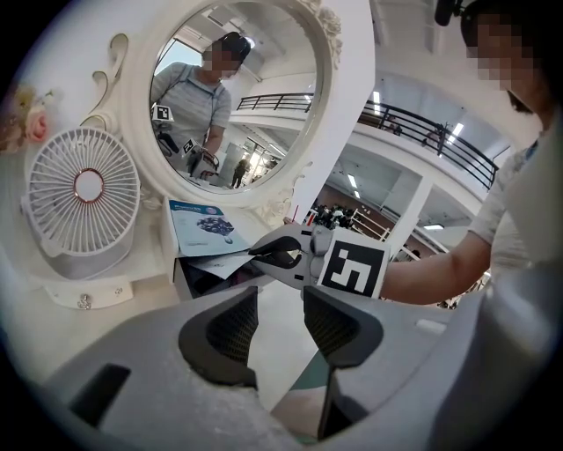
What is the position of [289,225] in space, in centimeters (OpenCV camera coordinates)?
(1.3, 0.7, 20.6)

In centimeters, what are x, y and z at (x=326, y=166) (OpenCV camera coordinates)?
(25.3, -30.3, 68.7)

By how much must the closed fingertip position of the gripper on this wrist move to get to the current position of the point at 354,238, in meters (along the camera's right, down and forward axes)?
(0.066, -0.036, 0.016)

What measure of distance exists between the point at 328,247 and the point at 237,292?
4.07 inches

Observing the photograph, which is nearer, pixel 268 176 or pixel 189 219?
pixel 189 219

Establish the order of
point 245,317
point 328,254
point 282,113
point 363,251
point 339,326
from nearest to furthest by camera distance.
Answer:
point 339,326, point 245,317, point 363,251, point 328,254, point 282,113

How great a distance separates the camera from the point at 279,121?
3.362 metres

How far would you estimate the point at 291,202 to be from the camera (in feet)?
1.892

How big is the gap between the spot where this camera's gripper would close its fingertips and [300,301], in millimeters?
352

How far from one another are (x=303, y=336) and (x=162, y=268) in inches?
13.87

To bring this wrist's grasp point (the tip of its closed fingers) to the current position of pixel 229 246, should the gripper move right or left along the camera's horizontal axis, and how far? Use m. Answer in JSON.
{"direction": "left", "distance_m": 0.096}

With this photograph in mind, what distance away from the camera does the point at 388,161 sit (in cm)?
182.1

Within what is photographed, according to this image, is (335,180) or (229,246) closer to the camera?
(229,246)

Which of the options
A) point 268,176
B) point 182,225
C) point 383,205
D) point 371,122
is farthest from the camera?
point 383,205

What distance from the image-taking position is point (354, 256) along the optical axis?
118 millimetres

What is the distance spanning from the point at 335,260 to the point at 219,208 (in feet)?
0.928

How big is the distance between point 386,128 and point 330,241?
11.094 feet

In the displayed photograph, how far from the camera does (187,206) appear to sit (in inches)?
9.23

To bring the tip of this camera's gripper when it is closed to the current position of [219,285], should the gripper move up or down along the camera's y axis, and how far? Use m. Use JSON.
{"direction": "down", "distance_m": 0.054}

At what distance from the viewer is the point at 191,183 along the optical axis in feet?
0.852

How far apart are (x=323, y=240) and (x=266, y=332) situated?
0.880 ft

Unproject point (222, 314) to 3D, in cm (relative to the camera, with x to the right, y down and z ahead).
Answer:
(-3.4, 5.3, 6.3)

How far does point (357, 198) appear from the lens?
14.179ft

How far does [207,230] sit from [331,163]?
2.427 feet

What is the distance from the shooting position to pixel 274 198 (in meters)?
0.478

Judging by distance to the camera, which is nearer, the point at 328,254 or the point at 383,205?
the point at 328,254

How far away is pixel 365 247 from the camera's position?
115 mm
